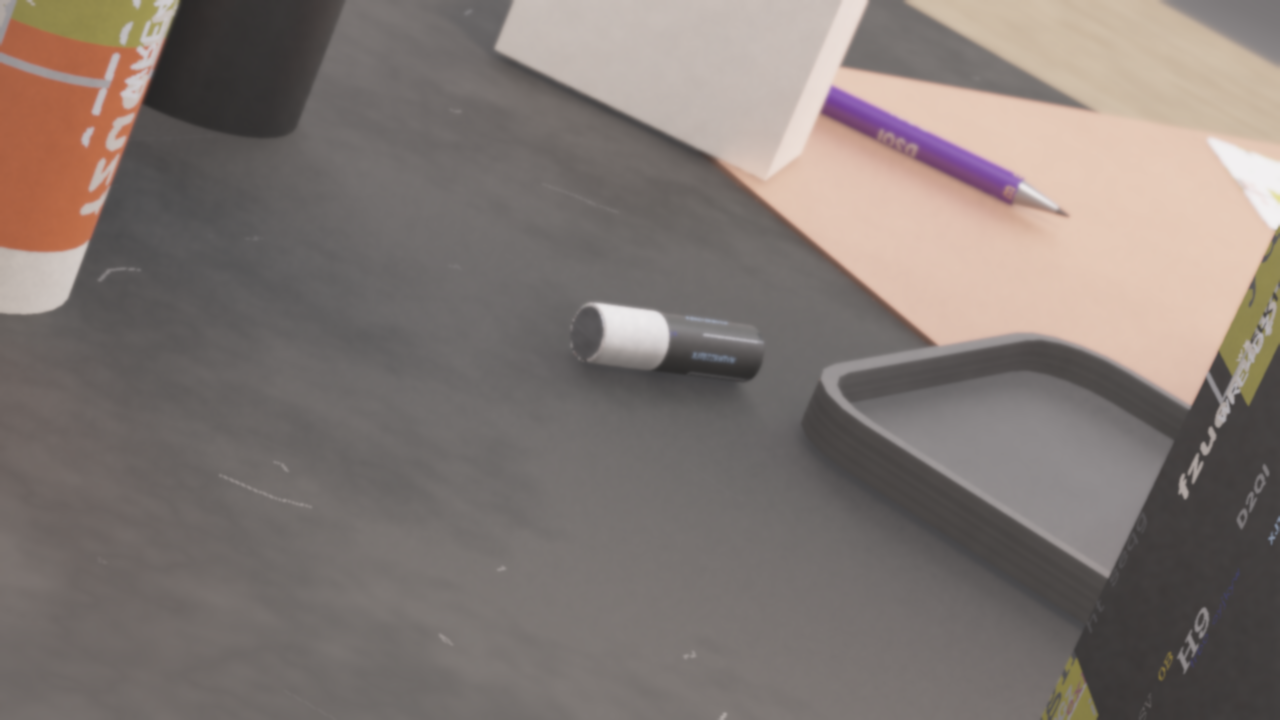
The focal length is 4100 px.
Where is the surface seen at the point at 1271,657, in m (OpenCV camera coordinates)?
(0.102, 0.048, 0.661)

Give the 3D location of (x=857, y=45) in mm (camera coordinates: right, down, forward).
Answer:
(72, -104, 1361)

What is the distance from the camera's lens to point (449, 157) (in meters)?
1.088

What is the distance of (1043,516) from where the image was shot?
0.998 m

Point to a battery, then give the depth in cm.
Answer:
(666,343), 99.0 cm

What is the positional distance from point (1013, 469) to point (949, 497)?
0.057m

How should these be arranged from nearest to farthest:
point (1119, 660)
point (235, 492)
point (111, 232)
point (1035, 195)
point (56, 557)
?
point (1119, 660)
point (56, 557)
point (235, 492)
point (111, 232)
point (1035, 195)

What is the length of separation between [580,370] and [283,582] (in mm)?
186

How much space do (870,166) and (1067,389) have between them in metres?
0.155

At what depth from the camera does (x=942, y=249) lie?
118.0 cm

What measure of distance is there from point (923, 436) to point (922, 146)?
9.73 inches

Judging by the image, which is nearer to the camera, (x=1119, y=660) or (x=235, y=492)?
(x=1119, y=660)

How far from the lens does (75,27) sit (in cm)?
85.0

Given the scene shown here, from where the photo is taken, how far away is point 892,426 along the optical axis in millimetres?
1015

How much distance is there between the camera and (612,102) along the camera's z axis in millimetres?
1178

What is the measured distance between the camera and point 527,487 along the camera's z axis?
0.901 m

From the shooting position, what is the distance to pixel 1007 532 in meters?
0.961

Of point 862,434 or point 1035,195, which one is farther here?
point 1035,195
